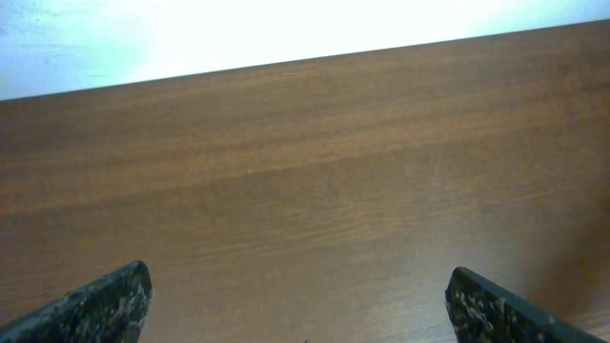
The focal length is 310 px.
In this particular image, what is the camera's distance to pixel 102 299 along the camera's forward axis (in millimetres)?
71

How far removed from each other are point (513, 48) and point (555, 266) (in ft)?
1.033

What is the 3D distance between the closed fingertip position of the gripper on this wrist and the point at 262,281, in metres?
0.296

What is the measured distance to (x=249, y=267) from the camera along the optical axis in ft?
1.223

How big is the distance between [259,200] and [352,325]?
0.611 ft

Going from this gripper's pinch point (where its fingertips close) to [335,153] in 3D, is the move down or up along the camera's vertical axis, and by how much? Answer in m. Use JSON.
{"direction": "up", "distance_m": 0.058}

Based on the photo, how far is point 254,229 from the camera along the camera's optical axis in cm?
38.2

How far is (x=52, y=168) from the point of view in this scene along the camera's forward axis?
1.256 feet

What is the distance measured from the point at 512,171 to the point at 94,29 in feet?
1.721

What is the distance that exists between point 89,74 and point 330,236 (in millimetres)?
359

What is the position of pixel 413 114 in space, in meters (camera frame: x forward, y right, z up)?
(0.427, 0.148, 0.080)

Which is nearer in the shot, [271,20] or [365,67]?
[271,20]

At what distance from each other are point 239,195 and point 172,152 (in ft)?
0.342

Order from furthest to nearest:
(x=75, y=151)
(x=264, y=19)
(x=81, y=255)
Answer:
(x=75, y=151) → (x=81, y=255) → (x=264, y=19)

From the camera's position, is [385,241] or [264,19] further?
[385,241]

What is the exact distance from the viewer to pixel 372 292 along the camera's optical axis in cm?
37.4

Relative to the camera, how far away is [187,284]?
0.364 m

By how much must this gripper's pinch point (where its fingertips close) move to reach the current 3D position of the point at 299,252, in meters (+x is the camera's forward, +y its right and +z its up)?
(0.285, -0.007, -0.064)

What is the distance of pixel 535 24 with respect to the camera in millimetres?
456

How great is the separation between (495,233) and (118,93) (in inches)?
20.78

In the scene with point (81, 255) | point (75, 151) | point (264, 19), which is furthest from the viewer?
point (75, 151)

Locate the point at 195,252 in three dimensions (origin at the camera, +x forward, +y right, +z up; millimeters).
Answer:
(372, -133, -97)

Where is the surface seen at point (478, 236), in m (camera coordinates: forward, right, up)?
(0.397, 0.223, -0.083)

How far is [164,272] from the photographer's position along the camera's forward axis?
1.199 ft

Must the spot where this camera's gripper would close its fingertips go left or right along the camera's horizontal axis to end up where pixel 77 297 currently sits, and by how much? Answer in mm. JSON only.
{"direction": "left", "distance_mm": 50}

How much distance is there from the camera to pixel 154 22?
31.2 cm

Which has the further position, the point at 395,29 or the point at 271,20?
the point at 395,29
